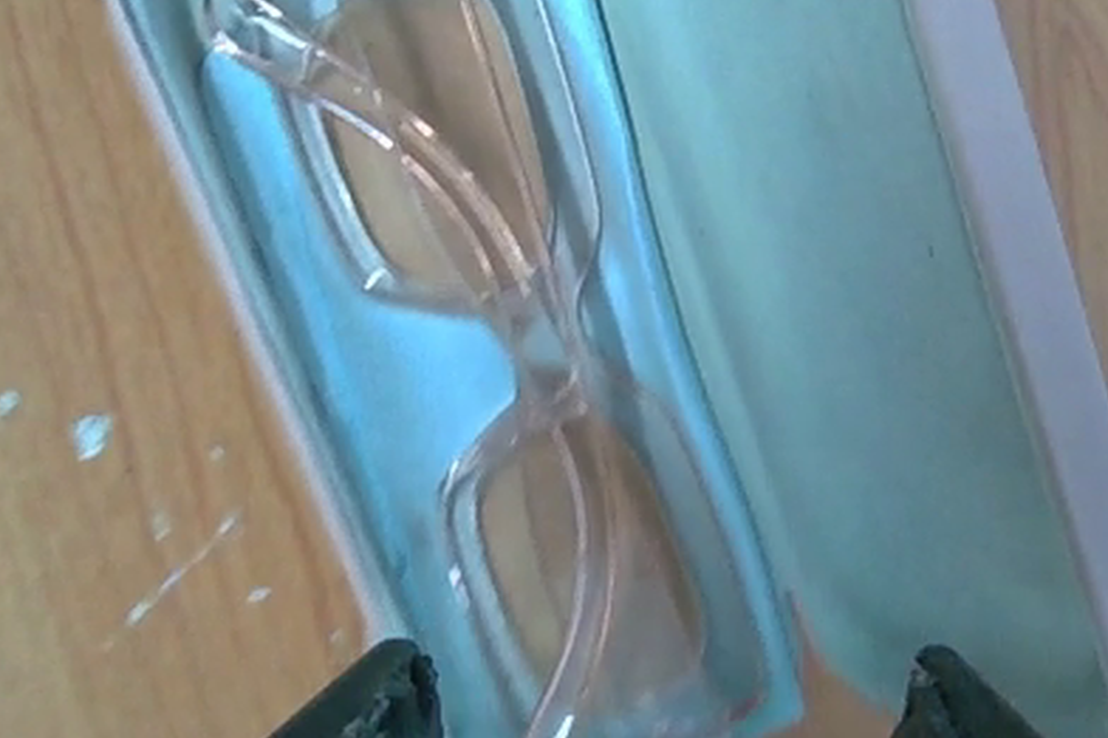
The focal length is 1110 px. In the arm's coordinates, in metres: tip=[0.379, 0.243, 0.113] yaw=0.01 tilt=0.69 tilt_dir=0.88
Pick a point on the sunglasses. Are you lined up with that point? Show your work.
Sunglasses: at (552, 377)
Going straight down, the gripper lands at: (402, 525)
Error right in the image ≈ 0.024 m
Error up in the image ≈ 0.024 m
Image right, in the arm's axes = (cos(yaw), sin(yaw)) = (cos(0.01), sin(0.01)) = (1.000, 0.010)
Image up, in the arm's axes = (-sin(yaw), cos(yaw)) = (-0.010, 1.000)
Move = error right × image right + error up × image up = 0.024 × (1.000, 0.010) + 0.024 × (-0.010, 1.000) = (0.024, 0.024) m
Goal = tip + move = (0.379, 0.243) + (0.024, 0.024) = (0.403, 0.267) m
Distance to move = √(0.024² + 0.024²) = 0.034 m
Lined up (within 0.02 m)? 0.034 ≥ 0.02, so no
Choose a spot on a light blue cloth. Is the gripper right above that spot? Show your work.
Light blue cloth: at (397, 366)
Going straight down, the gripper lands at: (402, 525)
Error right in the image ≈ -0.001 m
Error up in the image ≈ 0.026 m
Image right, in the arm's axes = (cos(yaw), sin(yaw)) = (cos(0.01), sin(0.01)) = (1.000, 0.010)
Image up, in the arm's axes = (-sin(yaw), cos(yaw)) = (-0.010, 1.000)
Move = error right × image right + error up × image up = -0.001 × (1.000, 0.010) + 0.026 × (-0.010, 1.000) = (-0.001, 0.026) m
Goal = tip + move = (0.379, 0.243) + (-0.001, 0.026) = (0.378, 0.269) m
Distance to move = √((-0.001)² + 0.026²) = 0.026 m
Lined up (within 0.02 m)? 0.026 ≥ 0.02, so no
